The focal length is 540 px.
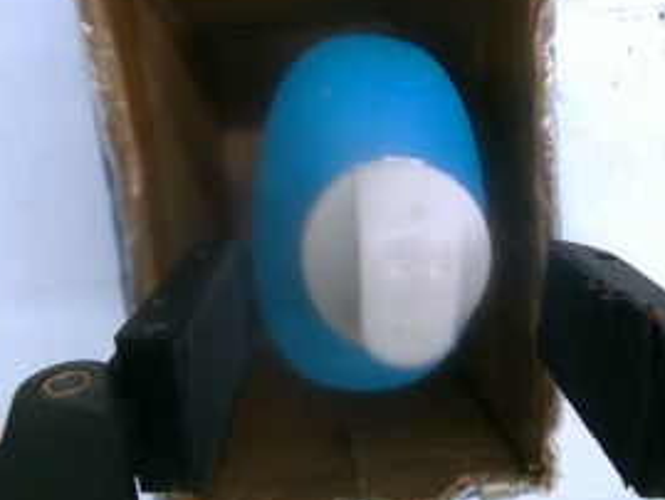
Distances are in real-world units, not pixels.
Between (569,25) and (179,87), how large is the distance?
0.211 metres

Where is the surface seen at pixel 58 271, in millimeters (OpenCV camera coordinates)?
(-147, 11, 289)

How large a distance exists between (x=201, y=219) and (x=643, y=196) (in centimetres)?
24.2

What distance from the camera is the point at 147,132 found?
133mm

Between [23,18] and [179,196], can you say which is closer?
[179,196]

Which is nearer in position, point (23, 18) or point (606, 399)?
point (606, 399)

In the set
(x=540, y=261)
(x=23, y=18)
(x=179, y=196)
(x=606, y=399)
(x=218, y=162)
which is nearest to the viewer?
(x=606, y=399)

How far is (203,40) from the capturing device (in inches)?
9.71

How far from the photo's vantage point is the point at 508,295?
140 millimetres

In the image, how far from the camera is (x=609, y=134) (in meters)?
0.286

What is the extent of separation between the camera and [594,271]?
0.275ft

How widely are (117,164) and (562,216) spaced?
0.246 meters

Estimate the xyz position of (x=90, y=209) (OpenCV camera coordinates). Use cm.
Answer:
(-12.8, -2.2, 28.5)

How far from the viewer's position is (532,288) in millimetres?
112

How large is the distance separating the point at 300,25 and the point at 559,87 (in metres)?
0.141

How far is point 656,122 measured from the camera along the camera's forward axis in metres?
0.287

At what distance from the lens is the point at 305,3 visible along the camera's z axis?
0.700ft
